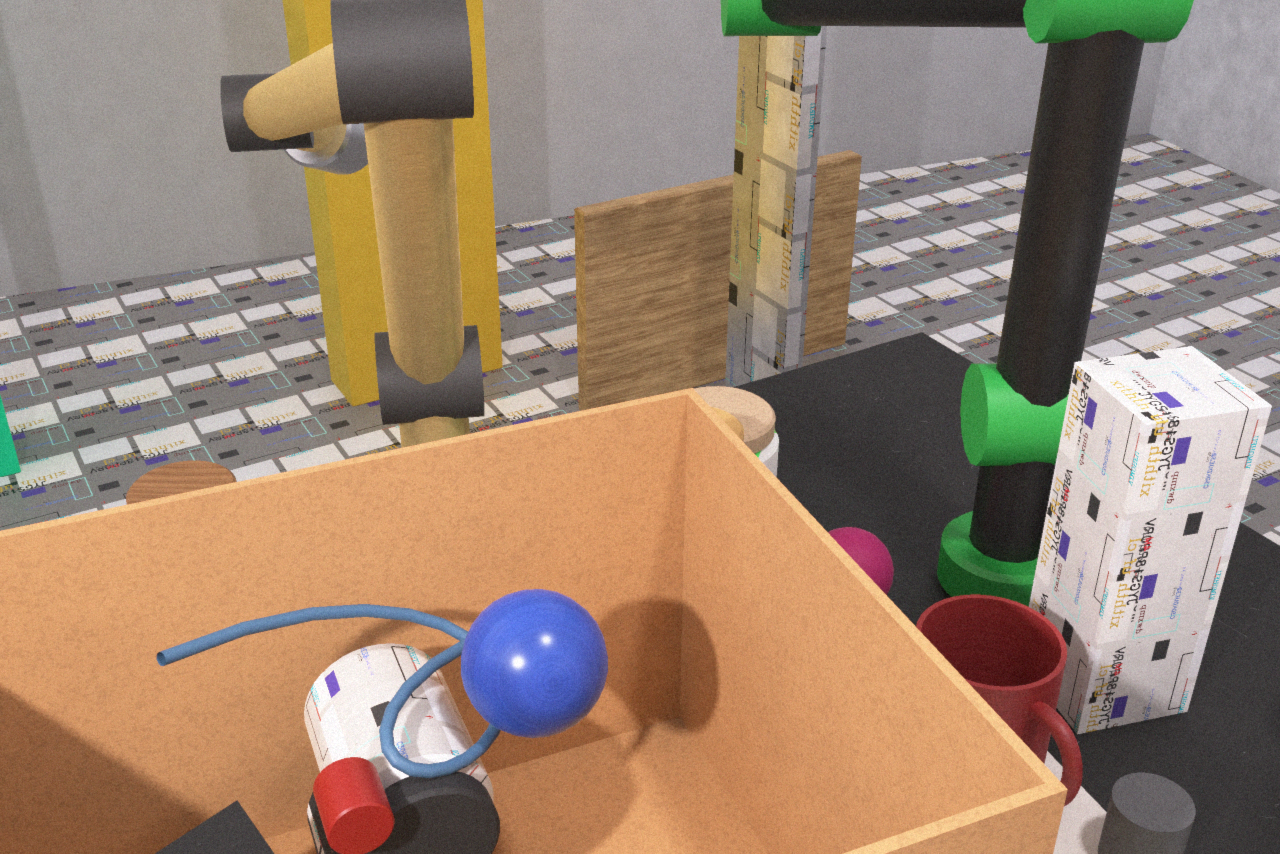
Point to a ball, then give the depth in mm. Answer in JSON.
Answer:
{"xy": [534, 663], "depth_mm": 566}

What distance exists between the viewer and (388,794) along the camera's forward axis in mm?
567

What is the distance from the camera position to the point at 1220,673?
33.15 inches

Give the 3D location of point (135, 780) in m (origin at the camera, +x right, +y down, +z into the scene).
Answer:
(-0.247, 0.173, 0.670)

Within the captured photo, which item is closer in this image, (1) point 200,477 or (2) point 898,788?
(2) point 898,788

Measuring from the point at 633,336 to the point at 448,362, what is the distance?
1.791 meters

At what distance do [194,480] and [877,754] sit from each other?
47.8 centimetres

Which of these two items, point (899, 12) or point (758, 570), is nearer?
point (758, 570)

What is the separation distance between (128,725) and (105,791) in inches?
1.60

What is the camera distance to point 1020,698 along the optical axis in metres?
0.703

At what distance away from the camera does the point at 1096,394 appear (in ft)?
2.388

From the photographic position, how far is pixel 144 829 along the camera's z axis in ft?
2.253

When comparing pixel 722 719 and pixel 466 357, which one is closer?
pixel 722 719

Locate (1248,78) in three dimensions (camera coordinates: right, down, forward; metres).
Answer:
(1.683, -0.964, 3.782)

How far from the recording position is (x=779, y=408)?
112.1 centimetres

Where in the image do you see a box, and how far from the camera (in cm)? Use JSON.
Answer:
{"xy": [1143, 528], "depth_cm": 72.4}

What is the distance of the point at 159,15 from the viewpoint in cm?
299.7

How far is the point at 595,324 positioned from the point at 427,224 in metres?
1.829

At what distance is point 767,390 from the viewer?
1.147 meters
